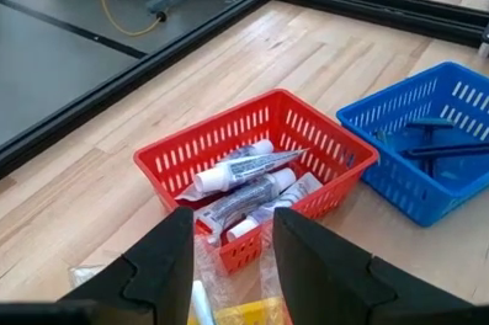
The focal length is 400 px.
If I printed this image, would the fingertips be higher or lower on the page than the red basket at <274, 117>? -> Lower
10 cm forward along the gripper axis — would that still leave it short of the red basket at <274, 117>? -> Yes
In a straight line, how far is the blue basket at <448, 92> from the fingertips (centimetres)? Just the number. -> 36.3
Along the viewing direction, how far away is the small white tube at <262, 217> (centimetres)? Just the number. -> 28.9
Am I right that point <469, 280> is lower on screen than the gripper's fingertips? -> Yes
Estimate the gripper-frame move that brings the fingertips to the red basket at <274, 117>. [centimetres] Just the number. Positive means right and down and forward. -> [5.6, 3.2, 25.4]
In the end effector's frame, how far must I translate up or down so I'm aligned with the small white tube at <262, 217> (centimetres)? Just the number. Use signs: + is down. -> 8.3
